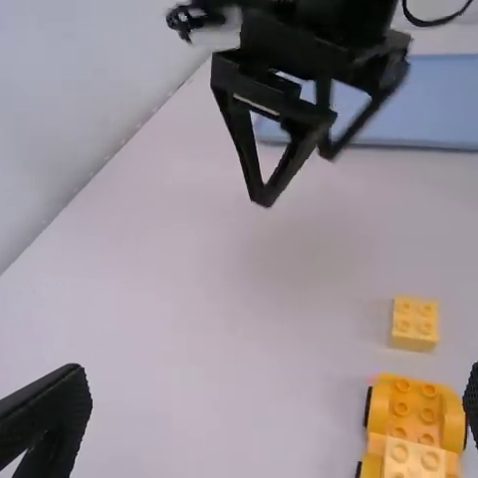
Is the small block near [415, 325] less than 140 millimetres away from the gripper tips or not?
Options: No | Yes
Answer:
No
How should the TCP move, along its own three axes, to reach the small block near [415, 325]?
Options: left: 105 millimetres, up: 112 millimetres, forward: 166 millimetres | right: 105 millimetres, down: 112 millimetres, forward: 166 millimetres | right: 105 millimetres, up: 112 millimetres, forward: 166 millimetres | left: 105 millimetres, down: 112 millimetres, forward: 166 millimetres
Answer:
right: 105 millimetres, down: 112 millimetres, forward: 166 millimetres
